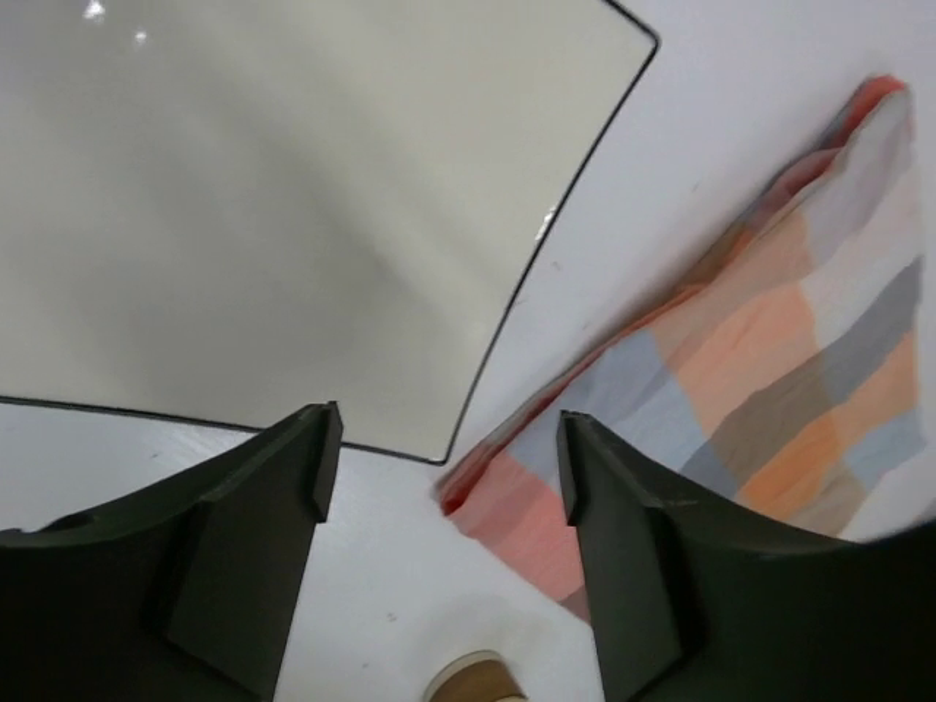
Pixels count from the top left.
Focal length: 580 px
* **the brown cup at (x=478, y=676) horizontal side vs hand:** right
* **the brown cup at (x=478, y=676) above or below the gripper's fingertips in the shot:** below
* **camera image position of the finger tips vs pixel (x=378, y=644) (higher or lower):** higher
